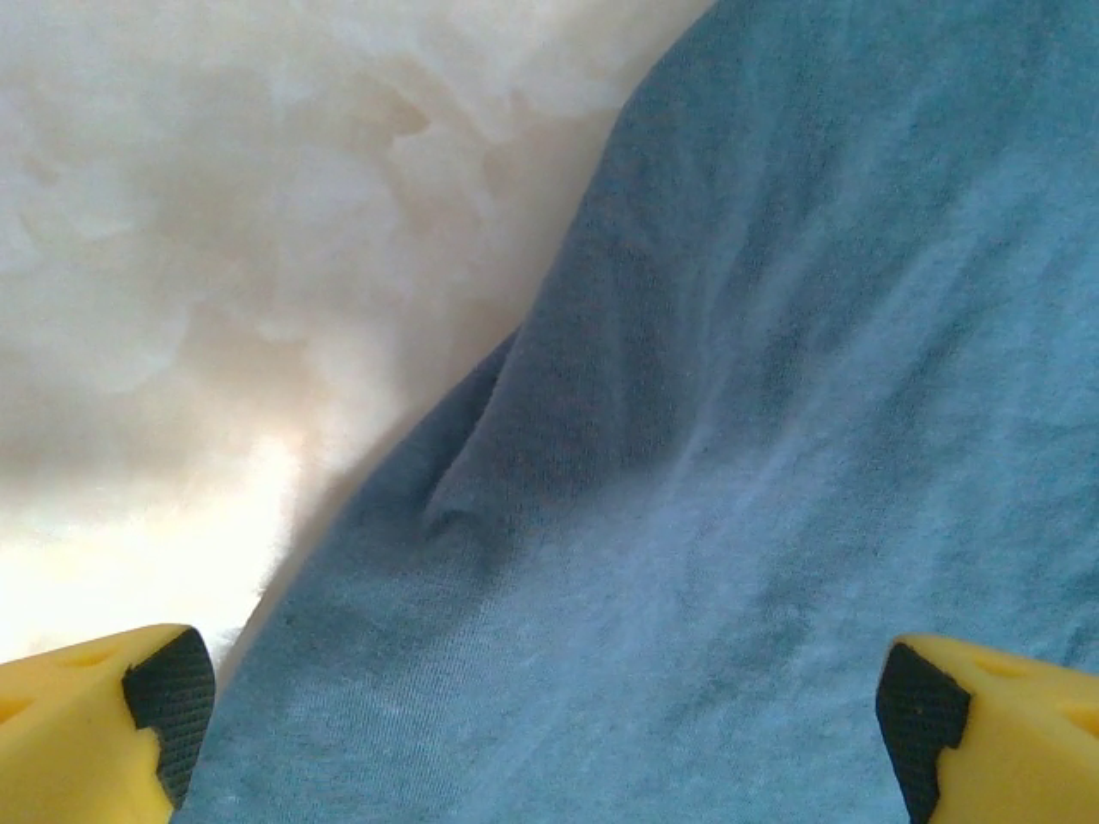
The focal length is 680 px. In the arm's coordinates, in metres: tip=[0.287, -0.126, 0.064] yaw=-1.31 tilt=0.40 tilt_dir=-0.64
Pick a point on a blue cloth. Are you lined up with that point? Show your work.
Blue cloth: pixel (780, 433)
Spot straight below the gripper: (477, 552)
Gap right in the picture ~ 0.066 m
Gap up in the picture ~ 0.020 m
Picture right, in the arm's axes = (cos(yaw), sin(yaw)) = (cos(-1.31), sin(-1.31)) = (0.258, -0.966)
Picture up, in the arm's axes = (-sin(yaw), cos(yaw)) = (0.966, 0.258)
Move = gap right * picture right + gap up * picture up = 0.066 * (0.258, -0.966) + 0.020 * (0.966, 0.258) = (0.036, -0.059) m
New position = tip + move = (0.287, -0.126) + (0.036, -0.059) = (0.323, -0.185) m
Distance to move = sqrt(0.036**2 + (-0.059)**2) = 0.069 m
Lined up (within 0.02 m)? 0.069 >= 0.02, so no
